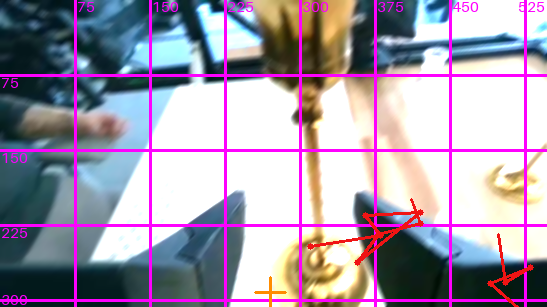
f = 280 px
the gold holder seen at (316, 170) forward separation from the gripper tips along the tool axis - 0.007 m
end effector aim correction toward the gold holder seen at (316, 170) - right: 0.004 m, up: 0.010 m
